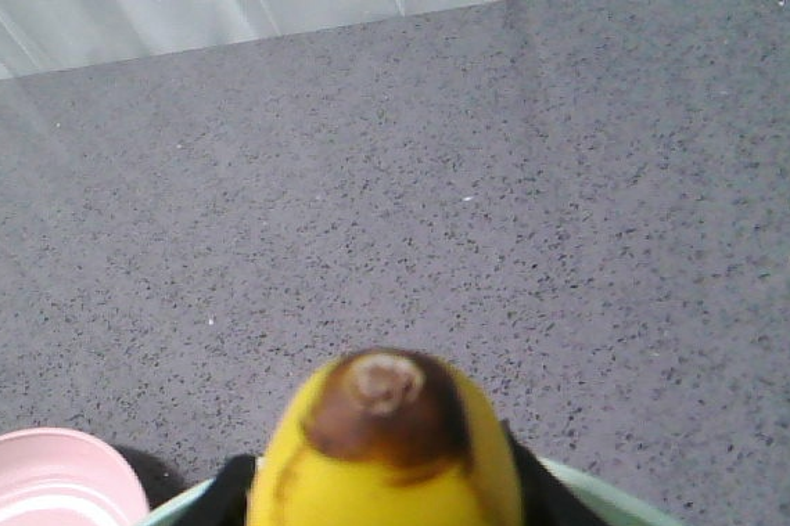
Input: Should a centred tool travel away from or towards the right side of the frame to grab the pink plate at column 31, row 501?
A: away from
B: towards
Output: A
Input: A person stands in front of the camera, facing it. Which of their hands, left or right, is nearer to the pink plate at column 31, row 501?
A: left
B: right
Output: B
